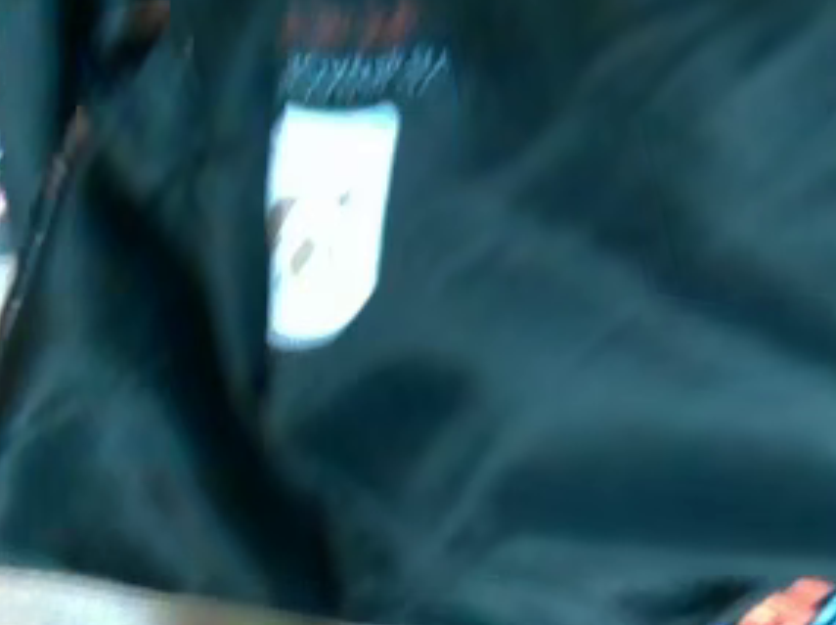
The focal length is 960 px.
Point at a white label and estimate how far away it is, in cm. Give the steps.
Pixel: (330, 142)
Edges: (268, 225), (382, 225)
Apparent size = 382 − 268 = 114 px
Real size ≈ 2.0 cm
Depth = focal length × real size / apparent size = 960 × 2.0 / 114 = 16.8 cm
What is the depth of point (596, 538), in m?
0.21
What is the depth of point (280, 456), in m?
0.20
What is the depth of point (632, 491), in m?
0.20
